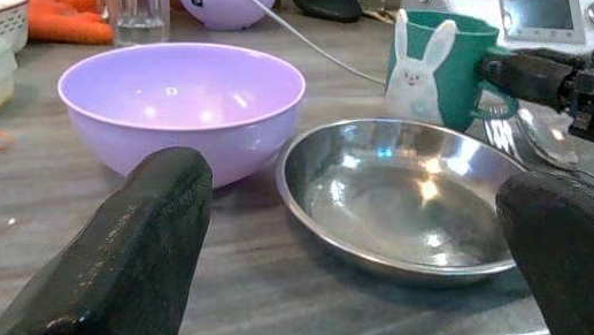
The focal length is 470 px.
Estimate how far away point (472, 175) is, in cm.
31.2
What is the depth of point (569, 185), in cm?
8.7
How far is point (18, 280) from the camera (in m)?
0.215
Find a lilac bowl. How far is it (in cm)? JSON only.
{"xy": [225, 101], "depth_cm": 33.6}
